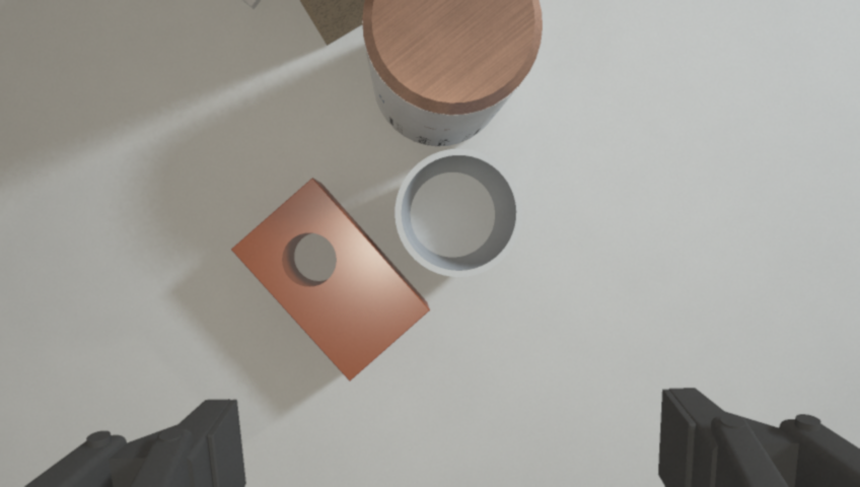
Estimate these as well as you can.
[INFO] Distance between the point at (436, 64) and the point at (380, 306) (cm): 13.1
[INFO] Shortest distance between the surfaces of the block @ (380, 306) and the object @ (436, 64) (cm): 5.1
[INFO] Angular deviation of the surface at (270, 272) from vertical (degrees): 90
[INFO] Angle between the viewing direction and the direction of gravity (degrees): 3
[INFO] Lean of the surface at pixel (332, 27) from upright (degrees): 0
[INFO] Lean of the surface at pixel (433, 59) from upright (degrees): 90
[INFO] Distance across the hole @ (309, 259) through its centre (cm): 2.8
